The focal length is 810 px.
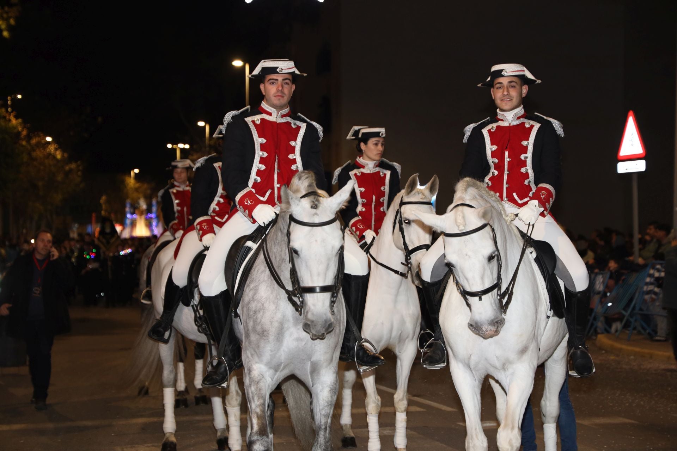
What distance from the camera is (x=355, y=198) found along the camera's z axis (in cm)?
1018

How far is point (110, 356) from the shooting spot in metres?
15.5

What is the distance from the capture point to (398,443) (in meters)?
7.64

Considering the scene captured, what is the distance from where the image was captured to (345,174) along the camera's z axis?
10438 millimetres

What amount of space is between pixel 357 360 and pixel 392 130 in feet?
74.7

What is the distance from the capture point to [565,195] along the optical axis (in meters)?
28.2

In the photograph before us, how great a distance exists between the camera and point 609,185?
2820cm

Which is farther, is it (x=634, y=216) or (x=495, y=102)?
(x=634, y=216)

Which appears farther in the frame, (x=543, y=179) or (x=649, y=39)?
(x=649, y=39)

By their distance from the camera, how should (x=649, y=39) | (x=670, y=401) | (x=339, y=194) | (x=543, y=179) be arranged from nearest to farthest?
(x=339, y=194), (x=543, y=179), (x=670, y=401), (x=649, y=39)

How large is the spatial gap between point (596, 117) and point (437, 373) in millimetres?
18229

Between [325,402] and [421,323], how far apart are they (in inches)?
145

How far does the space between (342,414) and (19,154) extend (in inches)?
1315

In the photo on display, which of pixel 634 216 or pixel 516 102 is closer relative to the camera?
pixel 516 102

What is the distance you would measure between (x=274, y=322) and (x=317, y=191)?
3.23 feet

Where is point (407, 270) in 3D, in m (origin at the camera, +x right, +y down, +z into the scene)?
(0.71, 0.46, 8.34)

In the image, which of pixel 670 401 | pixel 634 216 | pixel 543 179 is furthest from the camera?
pixel 634 216

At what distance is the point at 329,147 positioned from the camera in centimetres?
3241

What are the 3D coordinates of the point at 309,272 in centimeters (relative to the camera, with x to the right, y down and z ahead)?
(-19, 30, 523)

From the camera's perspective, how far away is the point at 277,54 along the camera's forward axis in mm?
42312

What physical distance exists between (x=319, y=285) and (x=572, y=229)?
24.6m

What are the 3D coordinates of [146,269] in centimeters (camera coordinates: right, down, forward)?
(-302, 70, 1272)

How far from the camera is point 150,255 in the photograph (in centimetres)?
1341
